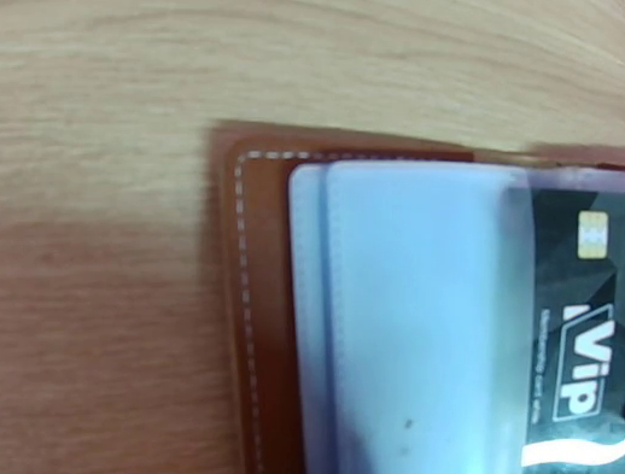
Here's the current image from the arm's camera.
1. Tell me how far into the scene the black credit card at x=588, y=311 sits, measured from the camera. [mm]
110 millimeters.
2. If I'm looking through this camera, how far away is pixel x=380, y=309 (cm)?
9.1 centimeters.
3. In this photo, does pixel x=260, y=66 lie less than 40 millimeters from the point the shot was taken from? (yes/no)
No.
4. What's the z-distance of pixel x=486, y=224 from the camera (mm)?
101 millimeters.
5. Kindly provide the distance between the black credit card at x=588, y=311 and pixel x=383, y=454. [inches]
2.4 inches.
